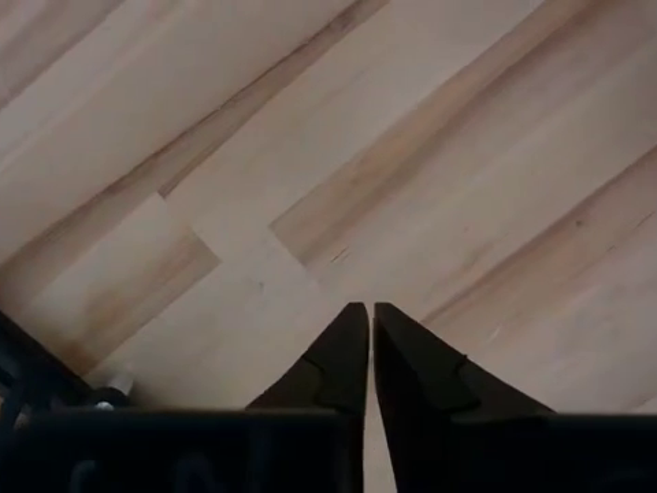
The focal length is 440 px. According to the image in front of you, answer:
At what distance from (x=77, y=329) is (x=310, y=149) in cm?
14.8

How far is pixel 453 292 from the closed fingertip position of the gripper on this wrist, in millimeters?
137

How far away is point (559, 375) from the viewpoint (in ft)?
0.838

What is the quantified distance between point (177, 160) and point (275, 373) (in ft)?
0.397

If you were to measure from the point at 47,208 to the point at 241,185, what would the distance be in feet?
0.298

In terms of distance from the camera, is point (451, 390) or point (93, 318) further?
point (93, 318)

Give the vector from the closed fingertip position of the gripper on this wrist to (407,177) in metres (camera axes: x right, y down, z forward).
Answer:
(0.027, -0.054, 0.106)

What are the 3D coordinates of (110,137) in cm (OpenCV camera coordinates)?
(-9.8, -4.9, 19.9)

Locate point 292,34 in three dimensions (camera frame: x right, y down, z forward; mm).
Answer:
(-16, -92, 193)

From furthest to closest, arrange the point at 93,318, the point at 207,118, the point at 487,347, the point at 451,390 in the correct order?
the point at 487,347 → the point at 93,318 → the point at 207,118 → the point at 451,390

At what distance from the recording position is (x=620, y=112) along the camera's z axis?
0.214 meters

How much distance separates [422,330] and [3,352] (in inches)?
8.39

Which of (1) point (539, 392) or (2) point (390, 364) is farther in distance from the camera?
(1) point (539, 392)

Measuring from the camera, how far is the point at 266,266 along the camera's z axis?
222 mm

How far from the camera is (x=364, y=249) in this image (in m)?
0.224

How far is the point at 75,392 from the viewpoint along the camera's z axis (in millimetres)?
221

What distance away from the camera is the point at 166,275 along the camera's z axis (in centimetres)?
22.0

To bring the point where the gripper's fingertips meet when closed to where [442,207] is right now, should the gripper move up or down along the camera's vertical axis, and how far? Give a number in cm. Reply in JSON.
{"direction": "up", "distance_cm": 4.0}

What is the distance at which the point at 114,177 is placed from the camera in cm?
20.4

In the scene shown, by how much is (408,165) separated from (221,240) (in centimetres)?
9.8

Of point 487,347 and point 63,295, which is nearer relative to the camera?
point 63,295

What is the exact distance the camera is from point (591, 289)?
0.790 ft

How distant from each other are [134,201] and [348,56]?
0.389 ft

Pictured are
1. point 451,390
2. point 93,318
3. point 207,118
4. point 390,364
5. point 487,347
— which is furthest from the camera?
point 487,347

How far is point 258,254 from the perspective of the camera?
22.0cm

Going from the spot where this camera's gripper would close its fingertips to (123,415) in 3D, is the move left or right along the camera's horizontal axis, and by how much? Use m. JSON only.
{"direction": "left", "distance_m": 0.028}

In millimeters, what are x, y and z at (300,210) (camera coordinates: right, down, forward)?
(-14, -18, 216)
